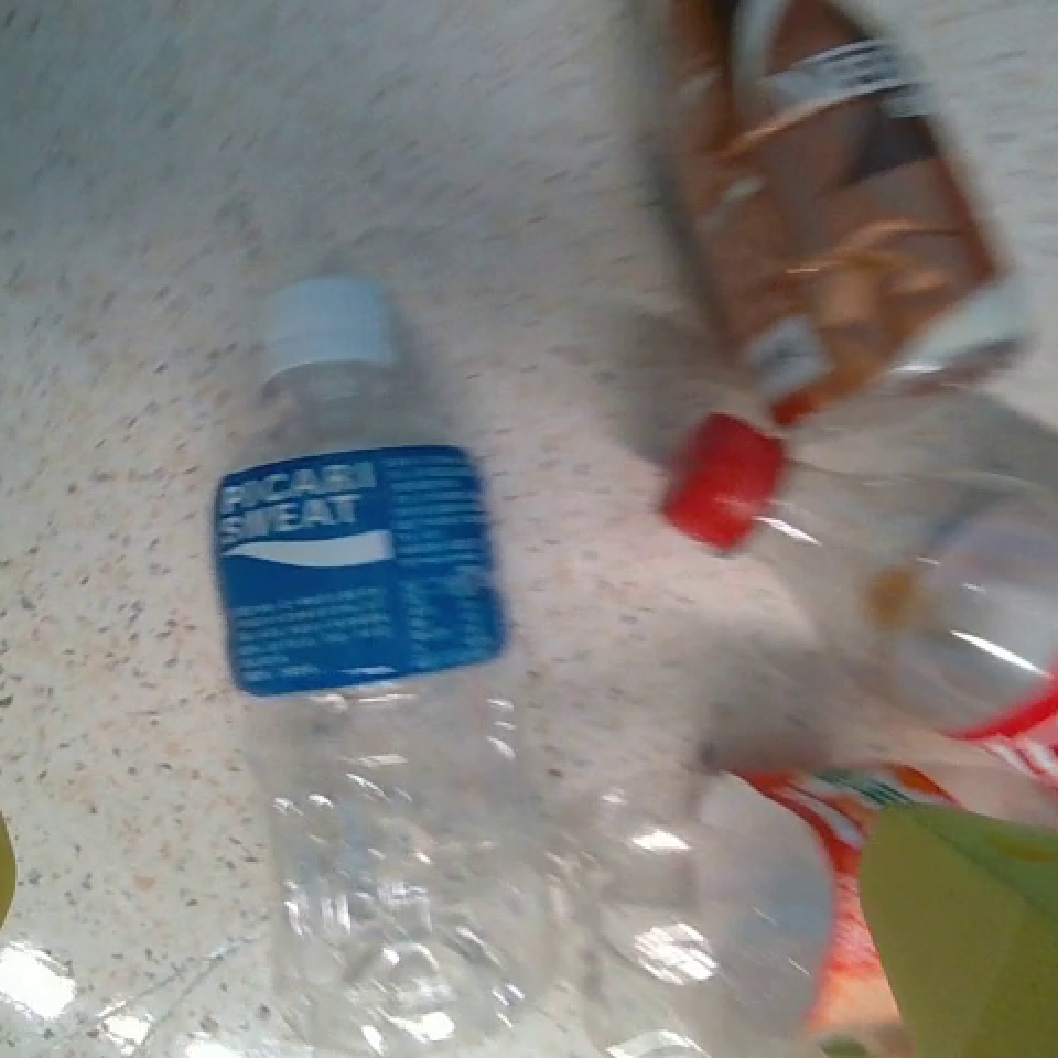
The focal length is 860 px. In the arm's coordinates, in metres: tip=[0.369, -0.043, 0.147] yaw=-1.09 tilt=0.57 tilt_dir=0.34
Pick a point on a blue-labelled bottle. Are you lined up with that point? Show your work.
Blue-labelled bottle: at (360, 578)
Going straight down, the gripper lands at: (398, 735)
Gap right in the image ≈ -0.008 m
Gap up in the image ≈ 0.031 m
Image right, in the arm's axes = (cos(yaw), sin(yaw)) = (cos(-1.09), sin(-1.09)) = (0.462, -0.887)
Image up, in the arm's axes = (-sin(yaw), cos(yaw)) = (0.887, 0.462)
Move = gap right × image right + gap up × image up = -0.008 × (0.462, -0.887) + 0.031 × (0.887, 0.462) = (0.024, 0.021) m
New position = tip + move = (0.369, -0.043) + (0.024, 0.021) = (0.393, -0.022) m
Distance to move = √(0.024² + 0.021²) = 0.032 m
Lined up (within 0.02 m)? 0.032 ≥ 0.02, so no
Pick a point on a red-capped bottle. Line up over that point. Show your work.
Red-capped bottle: at (1006, 640)
Going straight down, the gripper lands at: (398, 735)
Gap right in the image ≈ 0.126 m
Gap up in the image ≈ 0.019 m
Image right, in the arm's axes = (cos(yaw), sin(yaw)) = (cos(-1.09), sin(-1.09)) = (0.462, -0.887)
Image up, in the arm's axes = (-sin(yaw), cos(yaw)) = (0.887, 0.462)
Move = gap right × image right + gap up × image up = 0.126 × (0.462, -0.887) + 0.019 × (0.887, 0.462) = (0.075, -0.103) m
New position = tip + move = (0.369, -0.043) + (0.075, -0.103) = (0.444, -0.146) m
Distance to move = √(0.075² + (-0.103)²) = 0.127 m
Lined up to begin with (within 0.02 m)? 0.127 ≥ 0.02, so no
